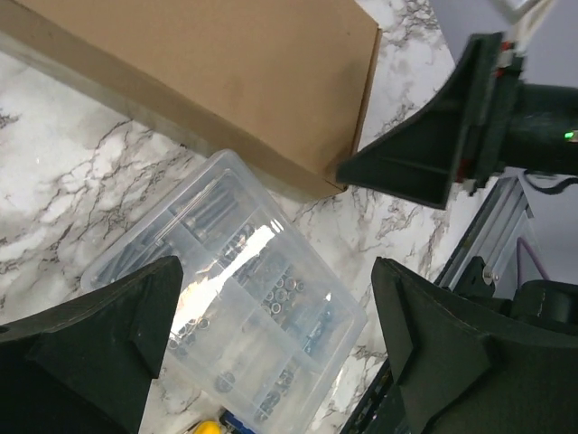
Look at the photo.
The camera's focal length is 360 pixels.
(1) what is distance of point (548, 88) to the camera
Answer in centimetres. Just the number.
Solution: 22.7
(2) Between point (13, 176) and point (222, 251), how far is it? Answer in centimetres. Just the number.
Solution: 14.1
(3) Quick one: point (519, 130) or point (212, 306), which is farther out from the camera?
Solution: point (212, 306)
(4) Point (401, 88) is further than point (222, 251) by how much? Answer in centimetres. Just the number.
Solution: 19.3
(5) Of point (13, 176) and point (20, 387), which one is farther from the camera?
Solution: point (13, 176)
